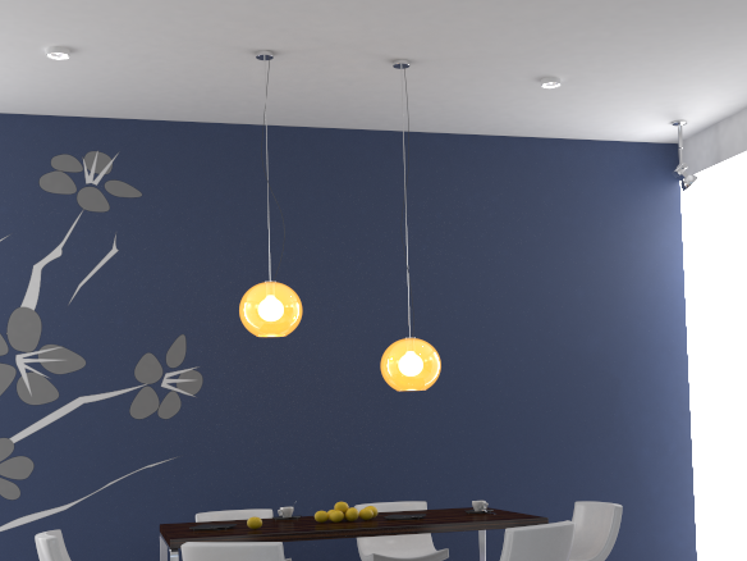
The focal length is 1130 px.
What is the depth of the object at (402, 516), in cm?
656.5
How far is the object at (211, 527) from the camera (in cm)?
628.4
